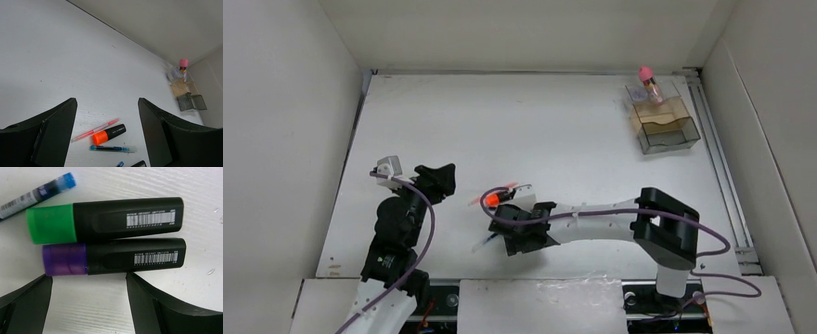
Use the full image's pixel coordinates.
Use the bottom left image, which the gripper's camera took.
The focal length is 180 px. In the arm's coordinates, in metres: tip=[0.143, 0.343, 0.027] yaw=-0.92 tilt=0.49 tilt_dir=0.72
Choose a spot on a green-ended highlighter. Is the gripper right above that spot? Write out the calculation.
Green-ended highlighter: at (105, 223)
Spot straight below the gripper: (89, 275)
Offset right in the image ≈ 0.013 m
Offset up in the image ≈ 0.049 m
Image right, in the arm's axes = (cos(yaw), sin(yaw)) = (cos(-0.92), sin(-0.92)) = (0.606, -0.796)
Image up, in the arm's axes = (-sin(yaw), cos(yaw)) = (0.796, 0.606)
Move = offset right * image right + offset up * image up = 0.013 * (0.606, -0.796) + 0.049 * (0.796, 0.606) = (0.047, 0.019) m
Goal = tip + move = (0.143, 0.343) + (0.047, 0.019) = (0.190, 0.362) m
Length of the move = sqrt(0.047^2 + 0.019^2) = 0.051 m
Lined up (within 0.02 m)? 0.051 >= 0.02, so no
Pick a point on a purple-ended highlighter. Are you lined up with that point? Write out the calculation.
Purple-ended highlighter: at (115, 259)
Spot straight below the gripper: (89, 275)
Offset right in the image ≈ 0.020 m
Offset up in the image ≈ 0.023 m
Image right, in the arm's axes = (cos(yaw), sin(yaw)) = (cos(-0.92), sin(-0.92)) = (0.606, -0.796)
Image up, in the arm's axes = (-sin(yaw), cos(yaw)) = (0.796, 0.606)
Move = offset right * image right + offset up * image up = 0.020 * (0.606, -0.796) + 0.023 * (0.796, 0.606) = (0.030, -0.002) m
Goal = tip + move = (0.143, 0.343) + (0.030, -0.002) = (0.173, 0.341) m
Length of the move = sqrt(0.030^2 + (-0.002)^2) = 0.030 m
Lined up (within 0.02 m)? 0.030 >= 0.02, so no
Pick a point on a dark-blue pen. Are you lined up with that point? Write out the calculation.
Dark-blue pen: at (9, 209)
Spot straight below the gripper: (89, 275)
Offset right in the image ≈ -0.055 m
Offset up in the image ≈ 0.056 m
Image right, in the arm's axes = (cos(yaw), sin(yaw)) = (cos(-0.92), sin(-0.92)) = (0.606, -0.796)
Image up, in the arm's axes = (-sin(yaw), cos(yaw)) = (0.796, 0.606)
Move = offset right * image right + offset up * image up = -0.055 * (0.606, -0.796) + 0.056 * (0.796, 0.606) = (0.011, 0.078) m
Goal = tip + move = (0.143, 0.343) + (0.011, 0.078) = (0.154, 0.421) m
Length of the move = sqrt(0.011^2 + 0.078^2) = 0.079 m
Lined up (within 0.02 m)? 0.079 >= 0.02, so no
